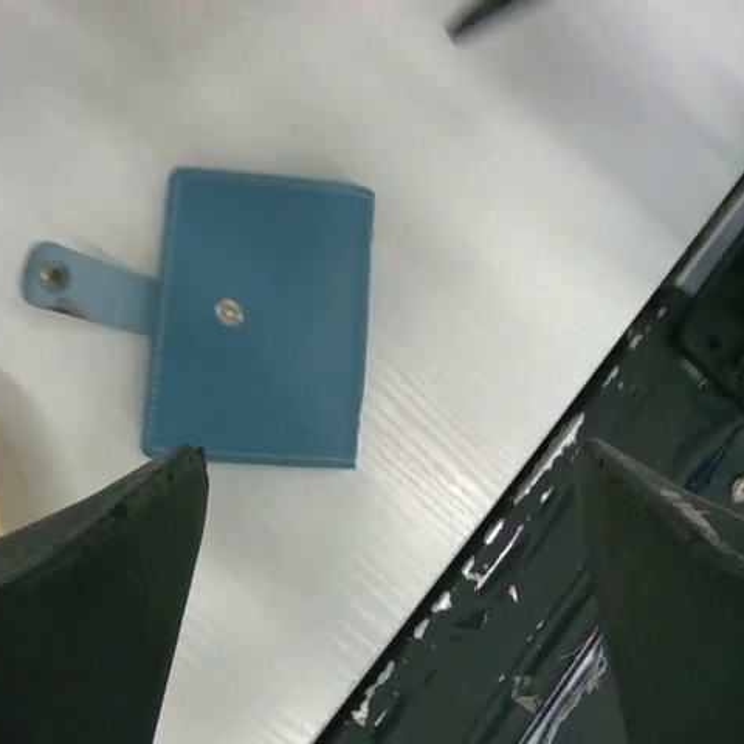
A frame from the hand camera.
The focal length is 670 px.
To grab the card holder at pixel x=248, y=310, should the gripper move toward the left or right side of the image?
=> Left
If a pan meant to centre the card holder at pixel x=248, y=310 went the wrong way, which edge of the view would the card holder at pixel x=248, y=310 drift toward, left or right?
=> Left
